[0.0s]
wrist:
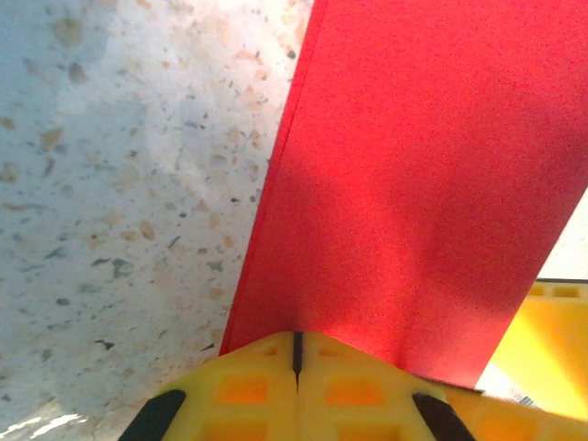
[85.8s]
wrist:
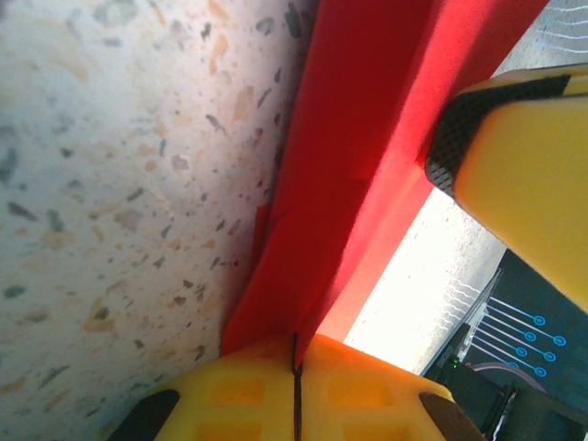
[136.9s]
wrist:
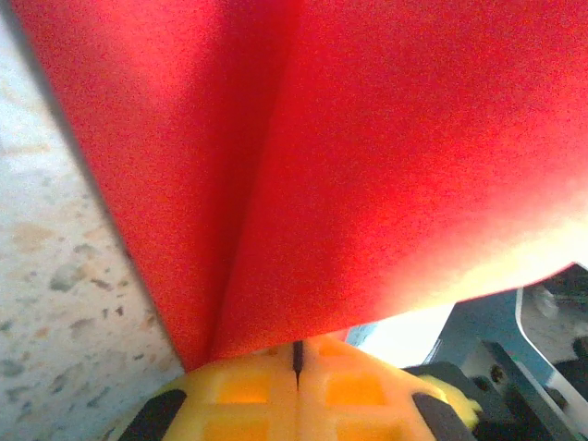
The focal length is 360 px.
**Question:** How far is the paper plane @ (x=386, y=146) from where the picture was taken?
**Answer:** The paper plane @ (x=386, y=146) sits about 2.1 inches away.

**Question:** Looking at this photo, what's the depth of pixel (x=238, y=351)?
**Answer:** That's 2.6 inches.

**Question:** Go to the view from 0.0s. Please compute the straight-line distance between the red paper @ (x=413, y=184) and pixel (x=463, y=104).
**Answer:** It comes to 0.8 inches.

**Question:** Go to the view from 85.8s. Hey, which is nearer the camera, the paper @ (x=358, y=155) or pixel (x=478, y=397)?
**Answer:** The closer one is the paper @ (x=358, y=155).

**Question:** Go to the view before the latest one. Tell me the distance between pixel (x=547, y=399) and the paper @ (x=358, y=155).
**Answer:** Somewhere around 17.1 inches.

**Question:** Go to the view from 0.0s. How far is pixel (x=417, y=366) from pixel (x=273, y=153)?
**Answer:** About 3.2 inches.

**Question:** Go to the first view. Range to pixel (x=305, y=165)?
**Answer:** Depth: 2.7 inches.

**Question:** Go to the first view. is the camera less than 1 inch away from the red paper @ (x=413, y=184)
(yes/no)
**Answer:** no

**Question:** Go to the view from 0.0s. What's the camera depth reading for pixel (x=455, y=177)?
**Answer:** Approximately 3.4 inches.

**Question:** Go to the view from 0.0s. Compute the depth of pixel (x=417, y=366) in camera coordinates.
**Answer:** Close to 4.2 inches.

